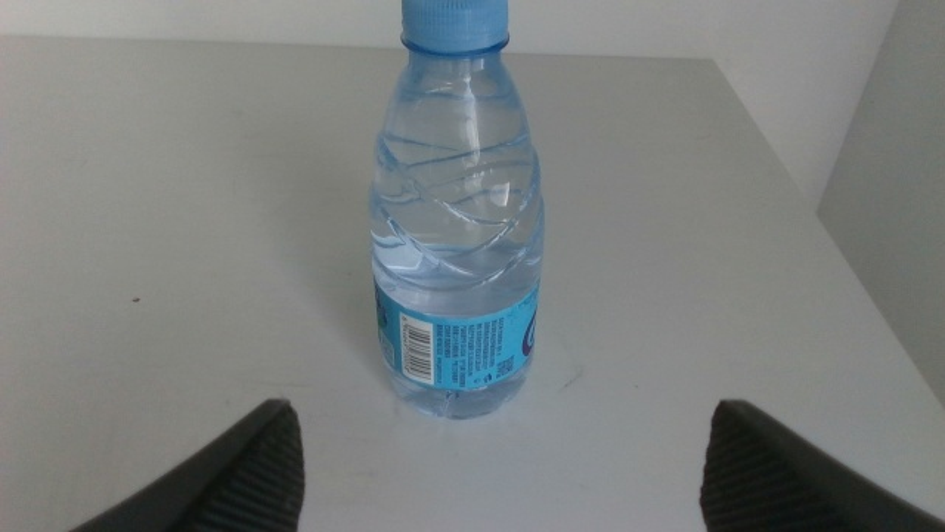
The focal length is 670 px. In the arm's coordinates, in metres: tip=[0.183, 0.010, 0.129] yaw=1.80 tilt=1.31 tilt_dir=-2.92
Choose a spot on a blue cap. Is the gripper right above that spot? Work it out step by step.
Blue cap: pixel (451, 27)
Where the gripper would land: below the picture
Gap right in the picture ≈ -0.015 m
Gap up in the picture ≈ 0.115 m
Picture right, in the arm's axes = (cos(yaw), sin(yaw)) = (cos(1.80), sin(1.80)) = (-0.227, 0.974)
Picture up, in the arm's axes = (-sin(yaw), cos(yaw)) = (-0.974, -0.227)
Move = gap right × picture right + gap up × picture up = -0.015 × (-0.227, 0.974) + 0.115 × (-0.974, -0.227) = (-0.109, -0.041) m
Target = tip + move = (0.183, 0.010) + (-0.109, -0.041) = (0.074, -0.031) m
Distance to move = √((-0.109)² + (-0.041)²) = 0.116 m
Lined up (within 0.02 m)? 0.116 ≥ 0.02, so no
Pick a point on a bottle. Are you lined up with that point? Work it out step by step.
Bottle: pixel (458, 209)
Where the gripper would land: below the picture
Gap right in the picture ≈ -0.011 m
Gap up in the picture ≈ 0.109 m
Picture right, in the arm's axes = (cos(yaw), sin(yaw)) = (cos(1.80), sin(1.80)) = (-0.227, 0.974)
Picture up, in the arm's axes = (-sin(yaw), cos(yaw)) = (-0.974, -0.227)
Move = gap right × picture right + gap up × picture up = -0.011 × (-0.227, 0.974) + 0.109 × (-0.974, -0.227) = (-0.104, -0.035) m
Target = tip + move = (0.183, 0.010) + (-0.104, -0.035) = (0.079, -0.025) m
Distance to move = √((-0.104)² + (-0.035)²) = 0.110 m
Lined up (within 0.02 m)? 0.110 ≥ 0.02, so no
